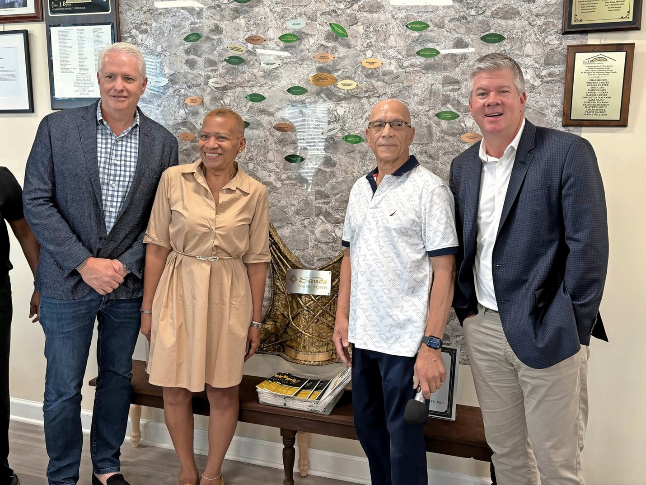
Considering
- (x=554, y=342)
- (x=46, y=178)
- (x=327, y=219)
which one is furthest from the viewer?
(x=327, y=219)

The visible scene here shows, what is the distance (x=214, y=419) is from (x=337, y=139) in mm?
1374

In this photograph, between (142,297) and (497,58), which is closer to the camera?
(497,58)

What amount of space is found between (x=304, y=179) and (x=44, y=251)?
46.5 inches

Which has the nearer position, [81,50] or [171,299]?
[171,299]

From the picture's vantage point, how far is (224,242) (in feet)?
6.97

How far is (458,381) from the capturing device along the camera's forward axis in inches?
94.5

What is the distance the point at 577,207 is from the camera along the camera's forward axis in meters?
1.58

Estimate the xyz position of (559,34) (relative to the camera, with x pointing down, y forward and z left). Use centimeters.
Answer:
(-85, 215, -97)

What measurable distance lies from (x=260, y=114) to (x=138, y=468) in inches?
74.0

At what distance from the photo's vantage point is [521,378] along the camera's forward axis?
5.63 ft

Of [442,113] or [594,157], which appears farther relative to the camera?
[442,113]

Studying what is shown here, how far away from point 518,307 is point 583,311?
0.61 feet

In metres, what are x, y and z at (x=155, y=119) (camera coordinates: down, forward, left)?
(-0.64, 2.73, 0.87)

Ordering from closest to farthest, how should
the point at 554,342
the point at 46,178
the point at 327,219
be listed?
the point at 554,342
the point at 46,178
the point at 327,219

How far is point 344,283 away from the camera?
6.85 ft

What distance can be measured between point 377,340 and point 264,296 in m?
0.82

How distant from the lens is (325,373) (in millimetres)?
2584

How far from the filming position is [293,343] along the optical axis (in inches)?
99.4

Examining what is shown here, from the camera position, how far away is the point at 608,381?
2242 millimetres

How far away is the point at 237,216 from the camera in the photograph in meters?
2.15

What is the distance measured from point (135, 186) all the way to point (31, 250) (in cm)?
63

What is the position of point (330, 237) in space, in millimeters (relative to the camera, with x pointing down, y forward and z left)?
(-24, 2541, -34)
